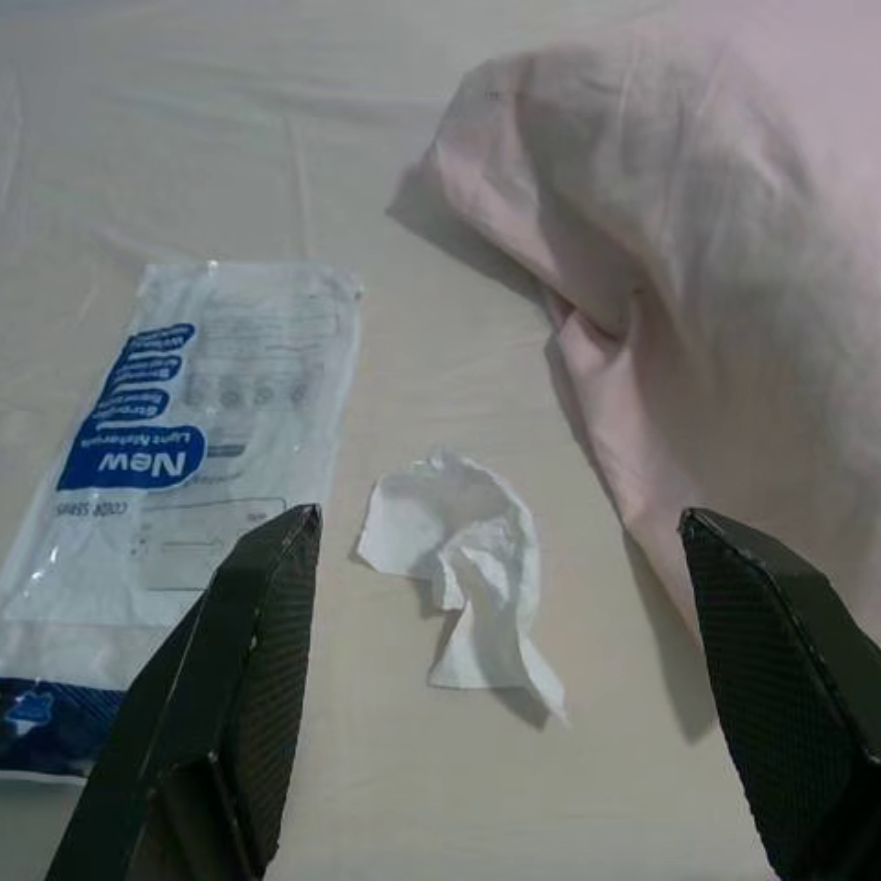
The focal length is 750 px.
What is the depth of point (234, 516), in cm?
39.7
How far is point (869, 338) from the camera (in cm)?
30.1
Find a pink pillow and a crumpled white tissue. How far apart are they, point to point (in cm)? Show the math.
Pink pillow: pixel (771, 296), depth ≈ 33.3 cm
Crumpled white tissue: pixel (463, 580), depth ≈ 35.4 cm
Gap across the image ≈ 18.8 cm
Depth gap = 35.4 − 33.3 = 2.1 cm
Straight-line distance = √(gap across the image² + depth gap²) = √(18.8² + 2.1²) = 18.9 cm
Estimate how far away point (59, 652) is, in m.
0.371
